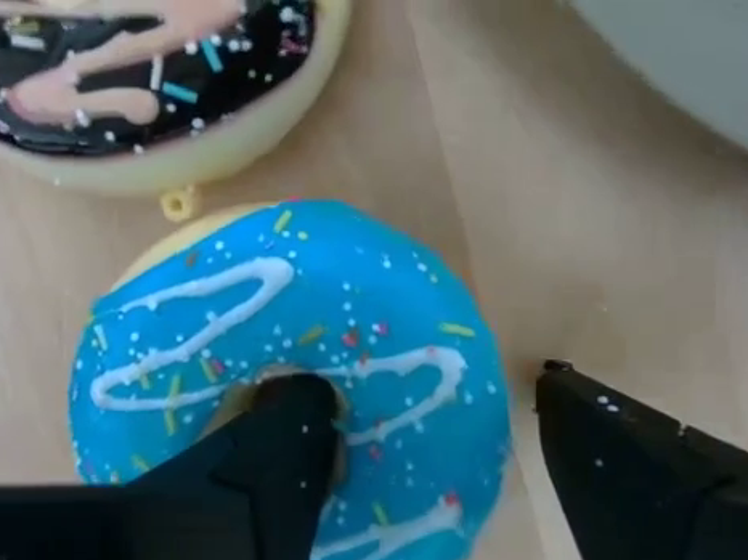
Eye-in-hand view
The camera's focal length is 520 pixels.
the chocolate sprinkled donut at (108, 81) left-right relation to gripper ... Left.
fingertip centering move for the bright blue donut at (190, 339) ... 1.6 inches to the left, 0.8 inches up.
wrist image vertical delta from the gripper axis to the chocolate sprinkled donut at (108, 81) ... 2.3 inches up.
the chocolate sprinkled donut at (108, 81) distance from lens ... 3.2 inches.
